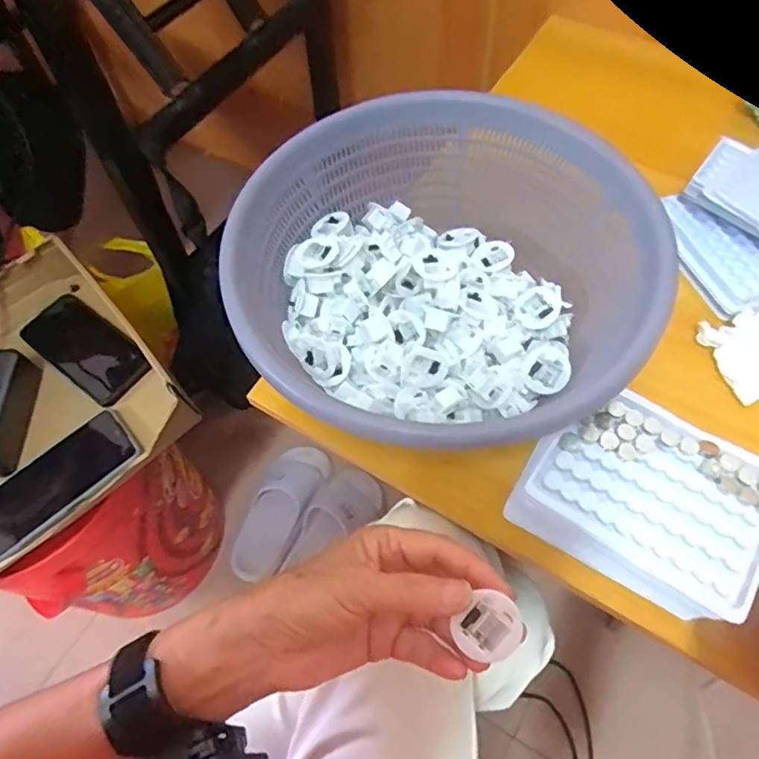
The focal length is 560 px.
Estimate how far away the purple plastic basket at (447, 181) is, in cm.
41.5
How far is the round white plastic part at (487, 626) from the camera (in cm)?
27.0
